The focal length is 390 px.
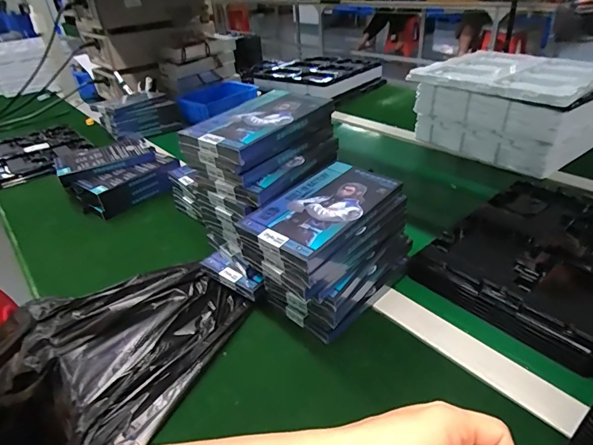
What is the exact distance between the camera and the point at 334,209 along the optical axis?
0.40 m

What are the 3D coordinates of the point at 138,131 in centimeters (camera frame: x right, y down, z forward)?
(-39.3, -22.7, 97.4)

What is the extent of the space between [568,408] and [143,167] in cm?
70.1

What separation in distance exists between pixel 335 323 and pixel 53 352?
317 millimetres

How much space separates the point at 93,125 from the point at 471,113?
0.97 meters

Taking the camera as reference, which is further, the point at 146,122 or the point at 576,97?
the point at 146,122

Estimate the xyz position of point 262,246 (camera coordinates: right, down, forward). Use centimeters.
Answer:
(-3.3, 2.4, 37.9)

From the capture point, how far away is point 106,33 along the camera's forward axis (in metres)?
1.03

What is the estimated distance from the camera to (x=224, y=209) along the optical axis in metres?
0.45

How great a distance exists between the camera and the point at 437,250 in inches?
19.43

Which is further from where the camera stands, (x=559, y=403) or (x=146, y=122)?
(x=146, y=122)

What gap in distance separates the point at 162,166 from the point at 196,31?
0.64 m

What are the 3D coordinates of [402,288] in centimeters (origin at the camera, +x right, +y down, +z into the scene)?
(13.6, 8.4, 50.3)

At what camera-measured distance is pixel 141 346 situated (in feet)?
1.40

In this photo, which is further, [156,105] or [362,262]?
[156,105]

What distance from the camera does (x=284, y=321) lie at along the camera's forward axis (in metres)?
0.46

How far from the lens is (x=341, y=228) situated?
0.37m

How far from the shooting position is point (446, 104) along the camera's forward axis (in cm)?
77.1

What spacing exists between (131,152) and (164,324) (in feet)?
1.36

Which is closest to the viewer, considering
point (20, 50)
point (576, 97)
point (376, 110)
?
point (576, 97)

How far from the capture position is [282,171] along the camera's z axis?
0.45m

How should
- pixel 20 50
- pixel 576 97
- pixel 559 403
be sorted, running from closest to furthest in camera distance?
1. pixel 559 403
2. pixel 576 97
3. pixel 20 50

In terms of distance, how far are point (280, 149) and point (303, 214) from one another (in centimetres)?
8.8
